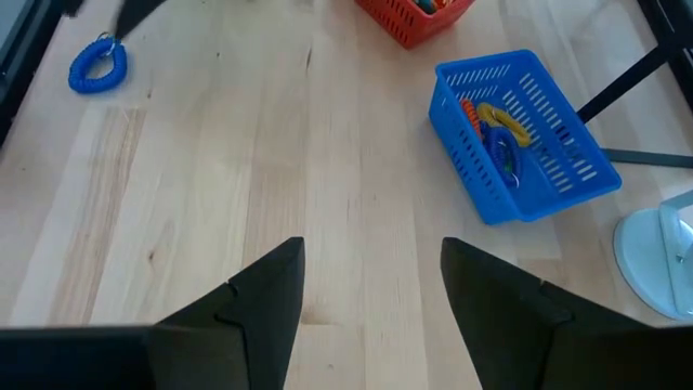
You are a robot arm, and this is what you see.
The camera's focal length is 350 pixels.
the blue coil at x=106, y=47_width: 0.057 meters.
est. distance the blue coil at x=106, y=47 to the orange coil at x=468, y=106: 0.327 meters.
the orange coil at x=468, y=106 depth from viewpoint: 0.316 meters.
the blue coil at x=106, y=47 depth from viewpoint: 0.309 meters.
